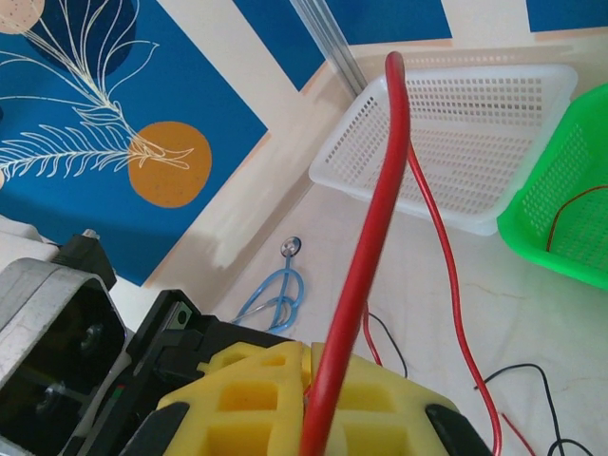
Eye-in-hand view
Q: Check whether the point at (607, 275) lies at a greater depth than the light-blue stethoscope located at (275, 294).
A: No
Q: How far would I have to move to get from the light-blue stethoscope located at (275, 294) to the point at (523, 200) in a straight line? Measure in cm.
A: 43.0 centimeters
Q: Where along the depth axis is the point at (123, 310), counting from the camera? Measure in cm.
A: 72.5 centimeters
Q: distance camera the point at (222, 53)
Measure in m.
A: 0.681 meters
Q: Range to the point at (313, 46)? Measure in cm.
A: 79.1 centimeters
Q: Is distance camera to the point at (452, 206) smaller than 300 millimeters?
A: No
